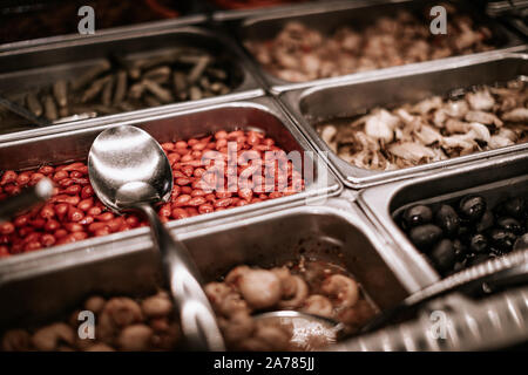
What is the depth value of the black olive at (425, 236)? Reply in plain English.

The black olive at (425, 236) lies at roughly 0.517 meters from the camera.

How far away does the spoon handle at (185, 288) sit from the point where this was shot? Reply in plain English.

From where the picture was taken, the spoon handle at (185, 288) is about 0.444 meters away.

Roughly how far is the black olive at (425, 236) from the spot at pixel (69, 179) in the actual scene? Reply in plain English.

Measured point to point, the black olive at (425, 236) and the spot at pixel (69, 179) are 0.310 meters apart.

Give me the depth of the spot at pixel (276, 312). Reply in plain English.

The spot at pixel (276, 312) lies at roughly 0.513 meters from the camera.

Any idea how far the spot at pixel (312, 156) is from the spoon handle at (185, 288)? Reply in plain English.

The spoon handle at (185, 288) lies at a distance from the spot at pixel (312, 156) of about 0.197 meters.

